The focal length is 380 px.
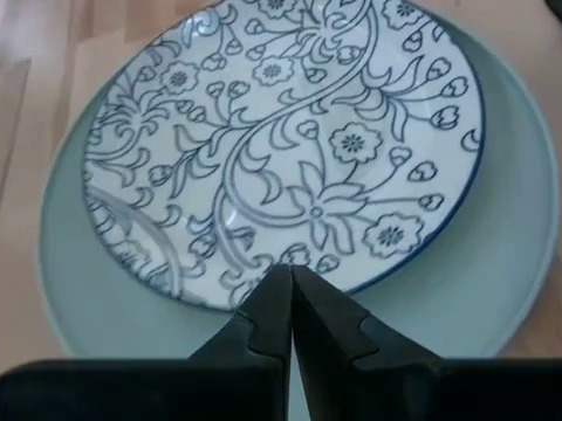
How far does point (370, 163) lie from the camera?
0.193m

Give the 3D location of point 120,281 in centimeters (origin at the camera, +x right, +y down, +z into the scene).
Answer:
(-8.8, 3.8, 20.0)

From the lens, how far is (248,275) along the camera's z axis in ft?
0.601

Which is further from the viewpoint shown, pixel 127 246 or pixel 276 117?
pixel 276 117

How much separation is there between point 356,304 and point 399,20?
196mm

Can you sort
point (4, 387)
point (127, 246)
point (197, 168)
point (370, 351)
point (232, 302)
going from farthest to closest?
point (197, 168) → point (127, 246) → point (232, 302) → point (370, 351) → point (4, 387)

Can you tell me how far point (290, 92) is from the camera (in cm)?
22.3

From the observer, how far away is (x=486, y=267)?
0.168 metres

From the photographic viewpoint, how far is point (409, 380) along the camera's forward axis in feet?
0.142

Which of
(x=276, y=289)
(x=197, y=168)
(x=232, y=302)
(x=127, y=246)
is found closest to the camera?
(x=276, y=289)

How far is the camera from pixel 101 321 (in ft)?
0.629

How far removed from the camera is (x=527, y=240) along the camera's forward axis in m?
0.166

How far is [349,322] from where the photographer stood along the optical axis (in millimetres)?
71

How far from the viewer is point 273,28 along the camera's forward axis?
24.6cm

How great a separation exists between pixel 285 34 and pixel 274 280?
0.199 metres

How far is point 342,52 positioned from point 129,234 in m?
0.162

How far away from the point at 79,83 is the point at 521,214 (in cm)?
29.9

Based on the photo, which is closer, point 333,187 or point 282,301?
point 282,301

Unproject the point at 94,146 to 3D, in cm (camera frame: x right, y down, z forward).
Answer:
(-11.3, -3.9, 22.2)

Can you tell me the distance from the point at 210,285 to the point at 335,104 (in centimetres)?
11.9

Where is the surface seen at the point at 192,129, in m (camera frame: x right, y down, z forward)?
(-0.054, -0.049, 0.227)

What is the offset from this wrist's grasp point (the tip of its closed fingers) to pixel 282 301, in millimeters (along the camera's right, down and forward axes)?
(-3, -1, -30)

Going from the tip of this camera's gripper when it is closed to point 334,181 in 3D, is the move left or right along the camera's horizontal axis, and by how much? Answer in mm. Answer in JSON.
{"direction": "right", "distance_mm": 24}

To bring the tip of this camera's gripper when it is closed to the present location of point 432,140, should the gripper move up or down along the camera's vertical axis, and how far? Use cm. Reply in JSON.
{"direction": "up", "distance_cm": 5.4}

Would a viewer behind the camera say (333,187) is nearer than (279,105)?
Yes

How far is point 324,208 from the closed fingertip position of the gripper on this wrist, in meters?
0.085

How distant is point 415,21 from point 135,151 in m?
0.177
